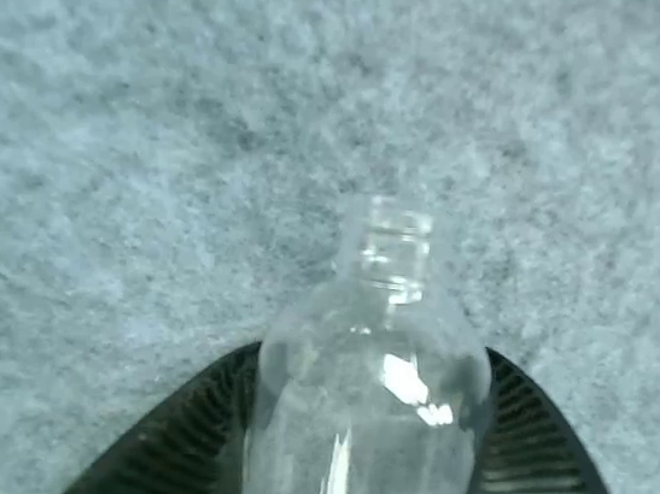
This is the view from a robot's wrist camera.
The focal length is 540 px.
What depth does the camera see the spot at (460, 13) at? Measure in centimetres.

10.7

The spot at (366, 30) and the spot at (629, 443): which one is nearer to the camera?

spot at (366, 30)

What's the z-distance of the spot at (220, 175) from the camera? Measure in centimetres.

11.0

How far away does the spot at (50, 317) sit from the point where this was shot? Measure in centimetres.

11.4

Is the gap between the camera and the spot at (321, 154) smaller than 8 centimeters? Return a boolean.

False

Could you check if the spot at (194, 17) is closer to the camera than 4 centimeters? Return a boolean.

False

